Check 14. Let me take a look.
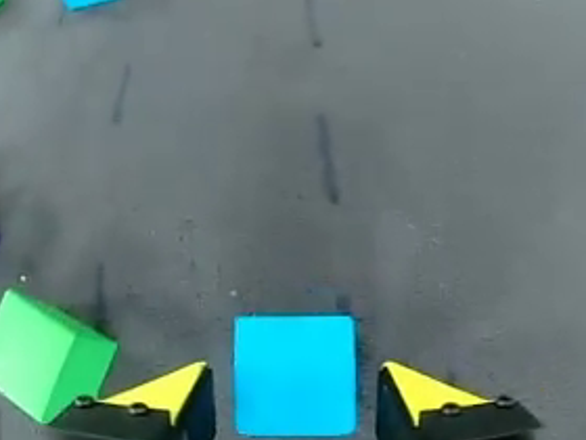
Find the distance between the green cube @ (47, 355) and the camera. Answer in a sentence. It's 11 cm away.
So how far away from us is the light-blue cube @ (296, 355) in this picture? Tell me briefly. 10 cm or so.
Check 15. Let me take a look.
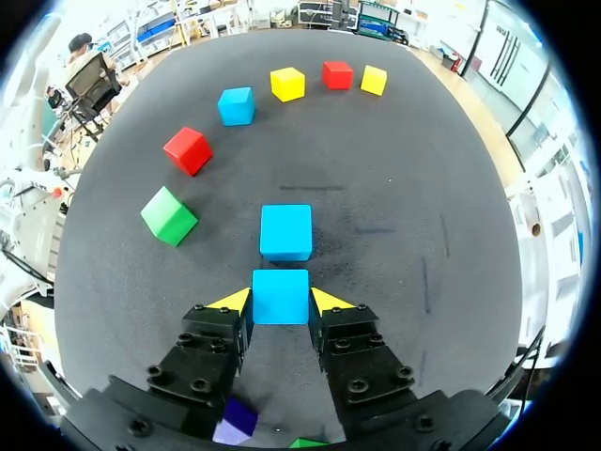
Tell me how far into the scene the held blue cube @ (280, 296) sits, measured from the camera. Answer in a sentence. It's roughly 9 cm from the lens.
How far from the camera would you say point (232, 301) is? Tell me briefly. 9 cm.
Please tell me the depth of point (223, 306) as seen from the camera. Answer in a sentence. The camera is 8 cm from point (223, 306).
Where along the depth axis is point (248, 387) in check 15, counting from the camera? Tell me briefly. 10 cm.
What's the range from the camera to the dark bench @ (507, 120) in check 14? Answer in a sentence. Its depth is about 16 cm.
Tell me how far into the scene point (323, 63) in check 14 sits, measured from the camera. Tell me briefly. About 17 cm.
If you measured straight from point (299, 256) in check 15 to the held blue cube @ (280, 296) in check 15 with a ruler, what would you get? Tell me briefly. Roughly 3 cm.
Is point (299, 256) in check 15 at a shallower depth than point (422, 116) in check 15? yes
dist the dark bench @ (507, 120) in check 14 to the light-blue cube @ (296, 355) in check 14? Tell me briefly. Around 12 cm.
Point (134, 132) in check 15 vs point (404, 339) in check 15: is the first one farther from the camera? yes
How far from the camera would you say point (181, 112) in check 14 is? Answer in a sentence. It's about 17 cm away.
